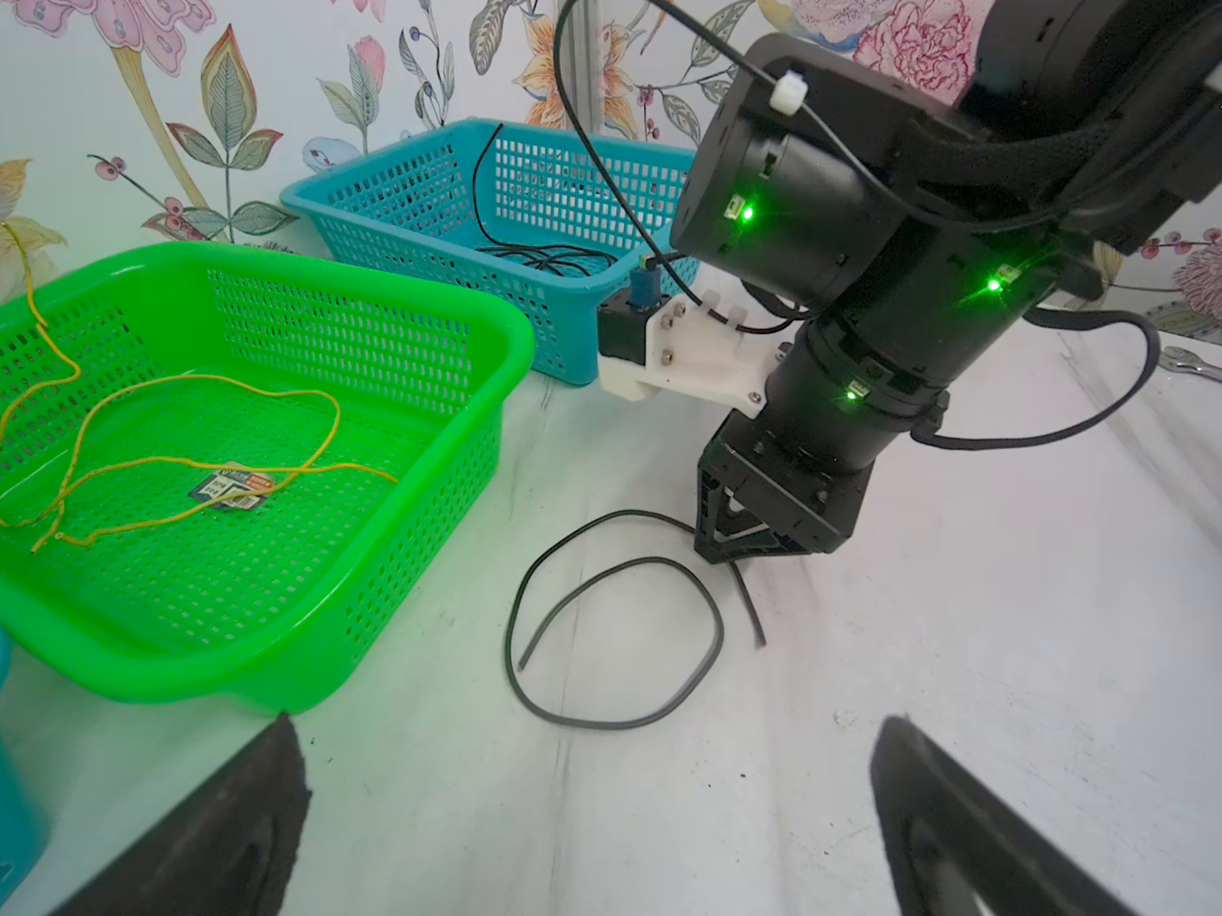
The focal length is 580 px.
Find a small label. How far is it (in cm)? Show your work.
Position in the image: (249, 486)
Edges: (195, 488), (269, 490)
Size in the image = sqrt((269 - 195)**2 + (490 - 488)**2) = 74 px
Actual size ~ 5.0 cm
Distance = focal length * actual size / size in the image = 580 * 5.0 / 74 = 39.2 cm
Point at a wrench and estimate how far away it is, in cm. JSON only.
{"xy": [1176, 360], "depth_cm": 44.4}
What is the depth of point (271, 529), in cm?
36.0
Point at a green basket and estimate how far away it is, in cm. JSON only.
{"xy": [243, 601], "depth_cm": 32.3}
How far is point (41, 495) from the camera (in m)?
0.387
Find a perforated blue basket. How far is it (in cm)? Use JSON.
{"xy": [387, 202], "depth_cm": 59.3}
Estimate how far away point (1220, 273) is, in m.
0.502
